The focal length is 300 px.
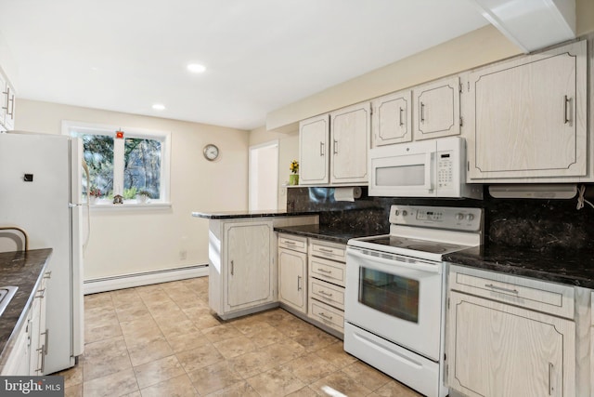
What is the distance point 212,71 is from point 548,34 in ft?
8.00

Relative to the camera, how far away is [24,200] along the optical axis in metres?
2.00

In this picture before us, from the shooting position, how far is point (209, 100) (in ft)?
11.9

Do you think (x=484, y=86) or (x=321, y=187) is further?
(x=321, y=187)

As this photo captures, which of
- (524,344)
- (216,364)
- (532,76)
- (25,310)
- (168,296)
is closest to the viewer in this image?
(25,310)

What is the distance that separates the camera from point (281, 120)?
3.88 metres

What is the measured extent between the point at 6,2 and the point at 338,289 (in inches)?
116

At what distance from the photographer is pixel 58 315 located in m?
2.09

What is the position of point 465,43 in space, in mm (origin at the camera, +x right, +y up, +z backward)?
(1170, 1077, -2098)

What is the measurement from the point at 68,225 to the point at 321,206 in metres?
2.45

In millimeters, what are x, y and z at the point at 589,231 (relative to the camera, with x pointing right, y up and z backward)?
(1748, -200, -1803)

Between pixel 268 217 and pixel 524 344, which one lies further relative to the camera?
pixel 268 217

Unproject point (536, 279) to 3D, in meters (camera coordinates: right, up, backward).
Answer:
(1.16, -0.39, -1.46)

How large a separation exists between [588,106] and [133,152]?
15.5 ft

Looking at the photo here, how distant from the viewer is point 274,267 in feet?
10.8

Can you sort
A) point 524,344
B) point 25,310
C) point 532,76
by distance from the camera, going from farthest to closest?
point 532,76
point 524,344
point 25,310

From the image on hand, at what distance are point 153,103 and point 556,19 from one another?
379 cm

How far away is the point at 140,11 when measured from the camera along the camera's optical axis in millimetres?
1866

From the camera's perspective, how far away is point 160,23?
2.00 m

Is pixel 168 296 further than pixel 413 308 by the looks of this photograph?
Yes

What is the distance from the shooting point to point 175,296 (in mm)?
3754

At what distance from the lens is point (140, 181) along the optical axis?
171 inches

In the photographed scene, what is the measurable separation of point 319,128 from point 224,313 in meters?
2.12
